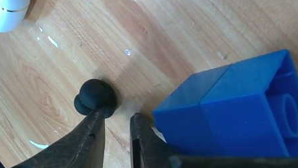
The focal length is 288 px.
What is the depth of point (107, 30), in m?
0.138
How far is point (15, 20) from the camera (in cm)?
15.8
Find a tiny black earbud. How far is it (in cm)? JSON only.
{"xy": [95, 97], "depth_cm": 14.8}
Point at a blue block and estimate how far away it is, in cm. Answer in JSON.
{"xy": [244, 110], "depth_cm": 7.6}
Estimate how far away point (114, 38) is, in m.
0.138
